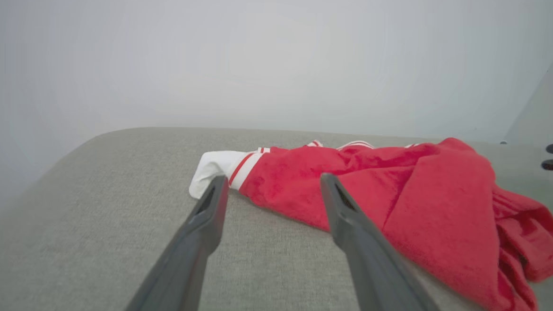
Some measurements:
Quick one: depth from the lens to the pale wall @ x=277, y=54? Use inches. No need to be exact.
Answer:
18 inches
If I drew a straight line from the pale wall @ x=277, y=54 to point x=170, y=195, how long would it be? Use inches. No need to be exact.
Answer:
13 inches
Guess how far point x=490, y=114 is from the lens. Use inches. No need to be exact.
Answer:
23 inches
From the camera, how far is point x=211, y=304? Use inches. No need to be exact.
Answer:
7 inches
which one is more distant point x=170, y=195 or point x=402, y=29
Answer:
point x=402, y=29
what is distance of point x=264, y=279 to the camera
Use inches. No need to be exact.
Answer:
8 inches
